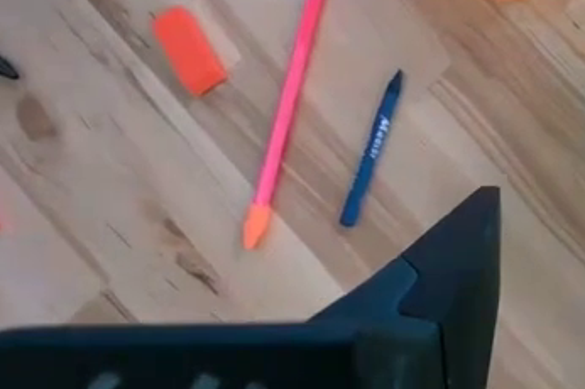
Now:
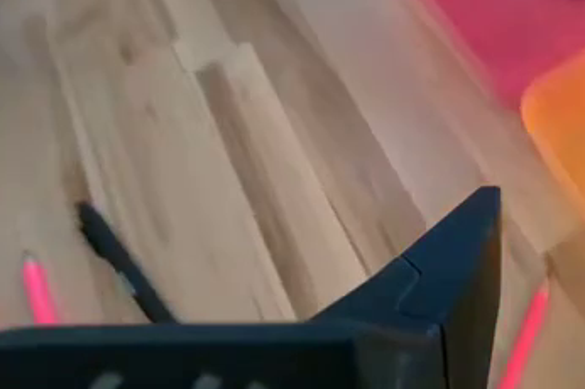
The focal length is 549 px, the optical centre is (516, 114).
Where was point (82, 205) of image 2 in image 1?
out of view
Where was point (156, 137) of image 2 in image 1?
out of view
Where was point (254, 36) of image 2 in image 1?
out of view
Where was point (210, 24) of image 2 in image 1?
out of view
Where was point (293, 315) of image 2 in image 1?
[98, 13]
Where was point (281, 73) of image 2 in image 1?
out of view
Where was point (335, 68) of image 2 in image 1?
out of view
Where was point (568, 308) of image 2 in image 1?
out of view
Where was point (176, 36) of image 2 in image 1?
out of view
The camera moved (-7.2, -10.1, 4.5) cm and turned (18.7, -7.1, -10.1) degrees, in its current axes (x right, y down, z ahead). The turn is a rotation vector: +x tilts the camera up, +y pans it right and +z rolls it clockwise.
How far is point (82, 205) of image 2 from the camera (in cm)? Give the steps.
Match in image 1: out of view, so can't triangulate
Depth by eye ≈ 34.7 cm
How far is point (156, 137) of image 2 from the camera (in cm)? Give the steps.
Match in image 1: out of view, so can't triangulate
Depth by eye ≈ 36.9 cm
